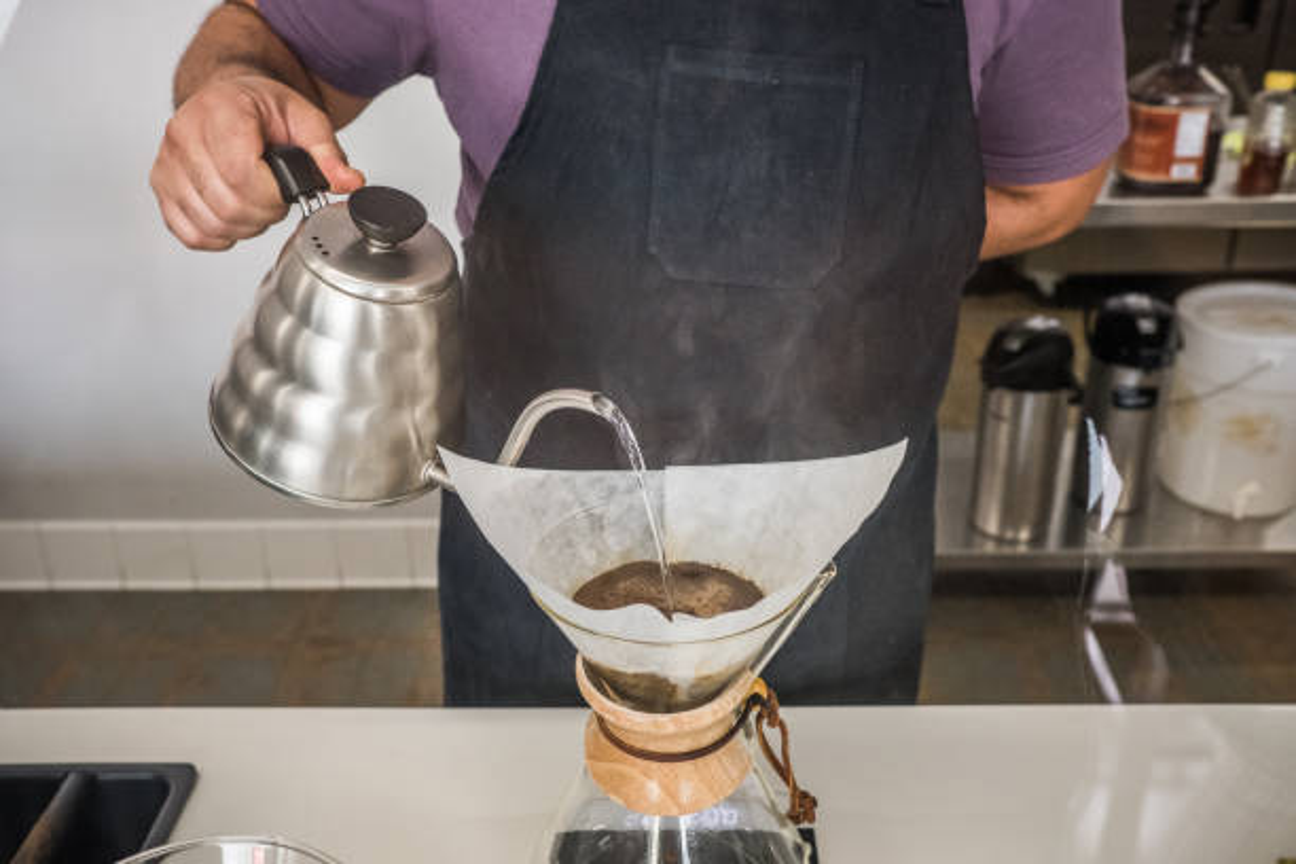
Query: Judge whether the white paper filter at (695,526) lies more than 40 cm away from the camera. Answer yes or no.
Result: Yes
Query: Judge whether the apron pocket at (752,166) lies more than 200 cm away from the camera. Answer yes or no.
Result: No
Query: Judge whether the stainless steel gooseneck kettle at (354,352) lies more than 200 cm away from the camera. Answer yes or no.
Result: No
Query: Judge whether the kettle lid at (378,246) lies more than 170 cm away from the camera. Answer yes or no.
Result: No
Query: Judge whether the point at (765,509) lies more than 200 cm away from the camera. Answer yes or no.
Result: No
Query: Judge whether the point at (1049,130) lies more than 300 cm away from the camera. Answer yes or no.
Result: No
